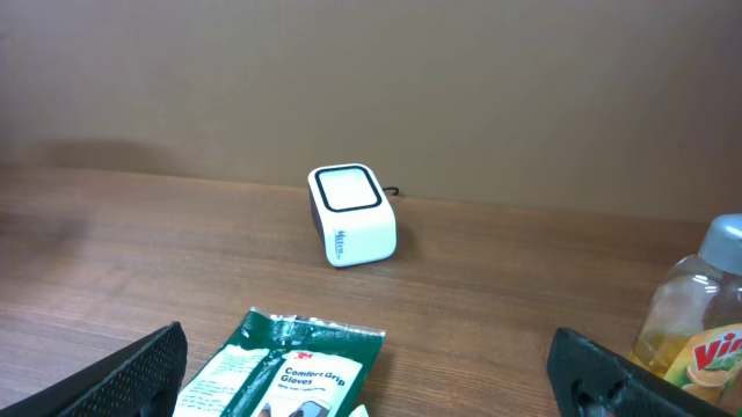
Q: side-to-side offset of the yellow bottle from fingertips
Measure in metres.
A: Right by 0.198 m
Q: What is the depth gap between the gripper fingertips and the yellow bottle, along the approach direction only in metres?
A: 0.104 m
Q: How do I reposition the tool tip sideways and up or down so it's aimed at the packet in metres?
A: Left by 0.063 m; down by 0.162 m
